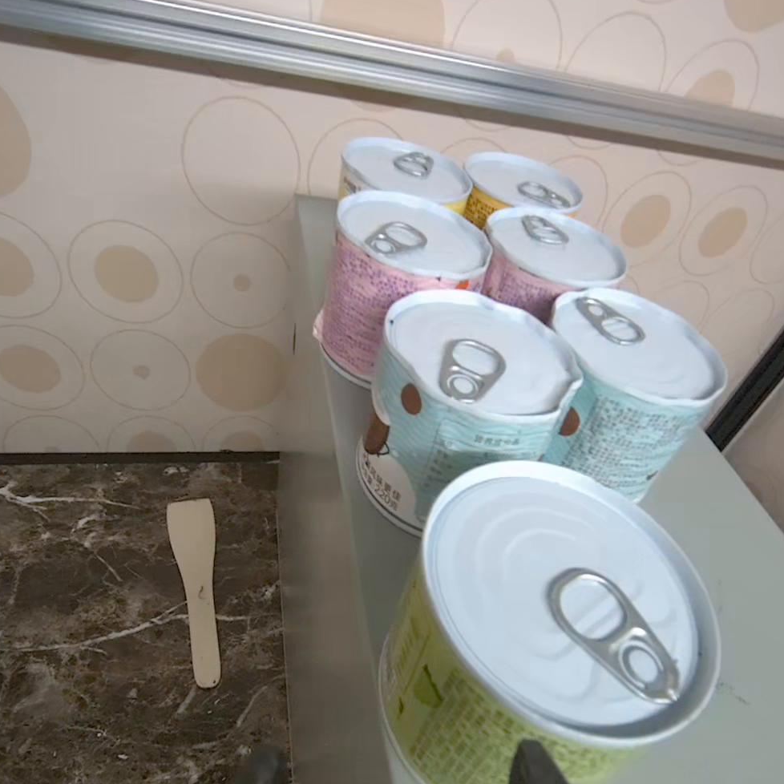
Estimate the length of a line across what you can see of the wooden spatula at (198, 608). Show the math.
Physical span ~ 20.7 cm
Endpoints: (188, 500), (207, 688)
Span in the image = sqrt((207 - 188)**2 + (688 - 500)**2) = 189 px
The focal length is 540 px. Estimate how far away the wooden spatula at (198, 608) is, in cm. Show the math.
Depth = focal length * physical span / span in the image = 540 * 20.7 / 189 = 59.1 cm
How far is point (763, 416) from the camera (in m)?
0.849
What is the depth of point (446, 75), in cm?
45.7
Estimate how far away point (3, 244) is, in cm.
50.1
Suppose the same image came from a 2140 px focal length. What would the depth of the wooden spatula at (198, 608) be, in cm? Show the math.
Depth = focal length * physical span / span in the image = 2140 * 20.7 / 189 = 234.4 cm
